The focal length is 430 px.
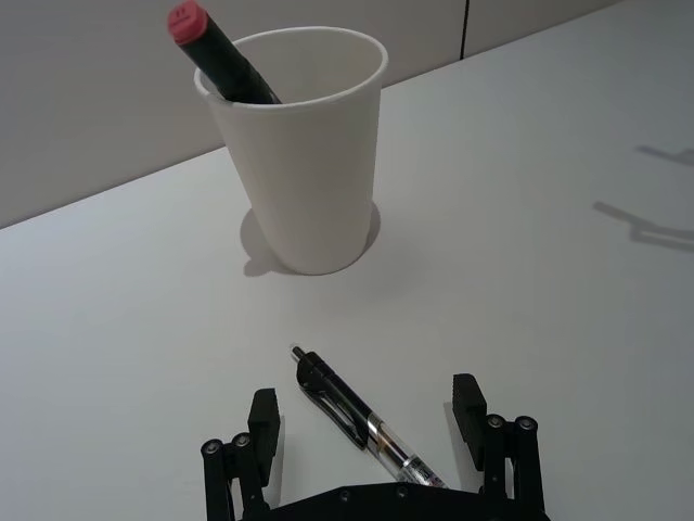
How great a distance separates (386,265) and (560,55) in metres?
0.363

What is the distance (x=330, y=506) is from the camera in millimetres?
116

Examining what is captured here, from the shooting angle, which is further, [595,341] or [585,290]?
[585,290]

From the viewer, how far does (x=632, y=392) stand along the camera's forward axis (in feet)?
0.657

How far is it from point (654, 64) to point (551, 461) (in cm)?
45.3

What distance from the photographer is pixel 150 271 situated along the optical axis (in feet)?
0.861

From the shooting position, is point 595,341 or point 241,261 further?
point 241,261

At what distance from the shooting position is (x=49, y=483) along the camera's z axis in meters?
0.181

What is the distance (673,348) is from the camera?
0.215 meters

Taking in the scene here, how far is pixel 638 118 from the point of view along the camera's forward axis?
367mm

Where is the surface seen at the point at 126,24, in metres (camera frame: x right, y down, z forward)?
(-0.145, -0.149, 0.275)

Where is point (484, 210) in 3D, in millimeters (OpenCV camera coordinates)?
(92, -30, 290)

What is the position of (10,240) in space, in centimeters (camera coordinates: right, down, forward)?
(-23.1, -0.9, 28.8)

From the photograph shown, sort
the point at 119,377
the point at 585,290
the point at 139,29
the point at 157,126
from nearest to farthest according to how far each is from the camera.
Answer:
the point at 119,377 → the point at 585,290 → the point at 139,29 → the point at 157,126

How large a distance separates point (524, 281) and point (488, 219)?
55 mm

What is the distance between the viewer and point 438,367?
8.27 inches

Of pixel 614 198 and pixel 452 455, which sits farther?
pixel 614 198

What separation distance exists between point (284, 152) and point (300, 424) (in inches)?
4.82

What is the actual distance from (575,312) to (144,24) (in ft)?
1.051

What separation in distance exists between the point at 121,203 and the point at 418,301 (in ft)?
0.747

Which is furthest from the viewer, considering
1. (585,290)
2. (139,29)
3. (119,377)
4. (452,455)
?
(139,29)

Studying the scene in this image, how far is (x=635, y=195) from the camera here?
0.972 feet

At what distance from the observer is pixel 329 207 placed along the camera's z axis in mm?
210
